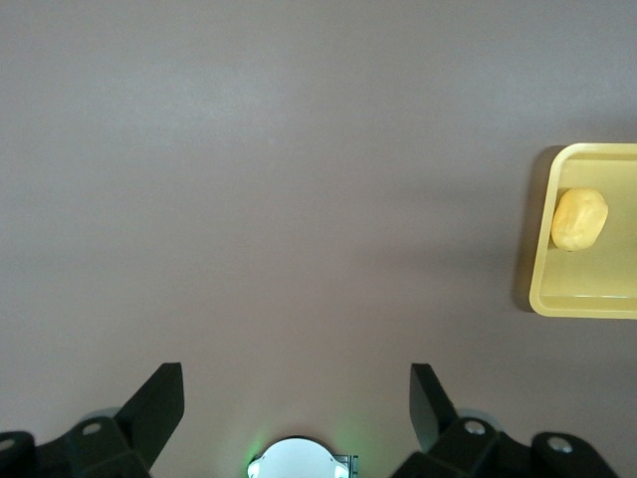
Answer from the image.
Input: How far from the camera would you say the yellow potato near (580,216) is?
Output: ~52.3 centimetres
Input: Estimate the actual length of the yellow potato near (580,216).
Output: ~8.8 centimetres
